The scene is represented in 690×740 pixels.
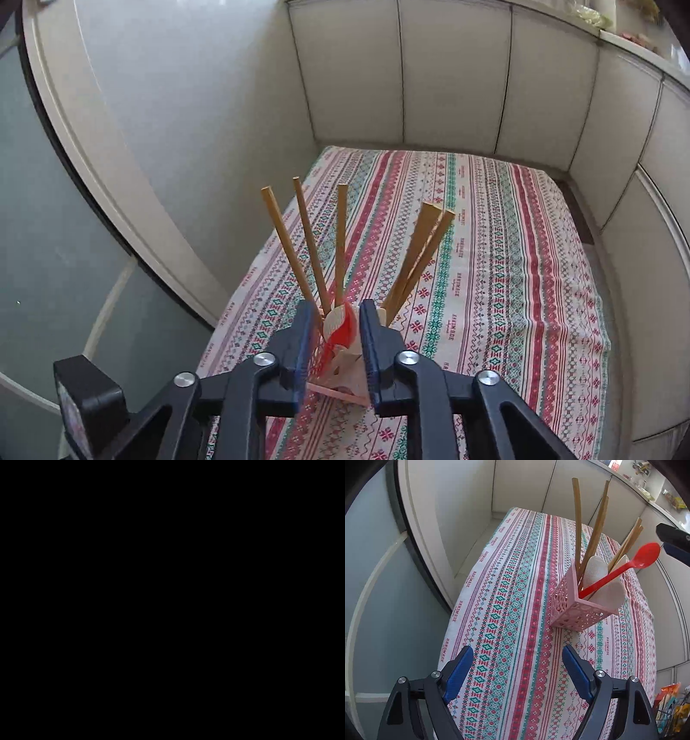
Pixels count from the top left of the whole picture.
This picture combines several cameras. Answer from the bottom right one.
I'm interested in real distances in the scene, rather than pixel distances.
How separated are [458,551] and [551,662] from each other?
643 millimetres

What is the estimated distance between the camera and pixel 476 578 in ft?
0.83

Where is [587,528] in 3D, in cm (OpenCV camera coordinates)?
(32.1, -38.5, 46.8)

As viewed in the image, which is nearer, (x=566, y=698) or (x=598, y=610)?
(x=598, y=610)

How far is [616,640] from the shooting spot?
0.805 ft

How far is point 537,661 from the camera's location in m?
0.21

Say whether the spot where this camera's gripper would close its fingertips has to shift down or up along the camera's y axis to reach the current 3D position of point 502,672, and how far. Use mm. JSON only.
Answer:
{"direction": "down", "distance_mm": 61}

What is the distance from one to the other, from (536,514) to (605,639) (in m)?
0.52

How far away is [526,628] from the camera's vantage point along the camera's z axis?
0.23 m

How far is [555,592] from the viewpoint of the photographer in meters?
0.24

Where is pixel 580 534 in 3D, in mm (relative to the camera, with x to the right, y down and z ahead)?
(81, -100, 140)

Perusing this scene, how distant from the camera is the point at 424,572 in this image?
9.00 inches

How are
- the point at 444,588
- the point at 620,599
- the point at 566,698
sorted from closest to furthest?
the point at 620,599 → the point at 566,698 → the point at 444,588

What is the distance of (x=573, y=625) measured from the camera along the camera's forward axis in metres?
0.22

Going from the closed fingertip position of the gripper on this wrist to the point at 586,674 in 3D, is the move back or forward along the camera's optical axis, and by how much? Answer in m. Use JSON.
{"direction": "back", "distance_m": 0.060}

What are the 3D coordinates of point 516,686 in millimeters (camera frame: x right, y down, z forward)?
(-3, 117, 183)

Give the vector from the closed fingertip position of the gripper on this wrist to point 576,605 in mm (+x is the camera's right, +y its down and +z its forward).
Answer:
(73, -42, 24)

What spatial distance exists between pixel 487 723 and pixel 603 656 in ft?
0.83

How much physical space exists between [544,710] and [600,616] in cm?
17.3

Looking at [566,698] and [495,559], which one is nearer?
[566,698]

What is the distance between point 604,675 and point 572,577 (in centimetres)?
13.0

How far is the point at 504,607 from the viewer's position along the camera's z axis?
0.777 feet

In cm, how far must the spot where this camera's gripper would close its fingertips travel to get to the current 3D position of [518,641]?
8.7

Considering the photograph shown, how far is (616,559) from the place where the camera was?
152 millimetres

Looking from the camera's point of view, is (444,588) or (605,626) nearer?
(605,626)

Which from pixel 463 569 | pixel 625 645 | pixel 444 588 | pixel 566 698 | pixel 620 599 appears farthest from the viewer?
pixel 463 569

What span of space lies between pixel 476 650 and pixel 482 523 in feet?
3.00
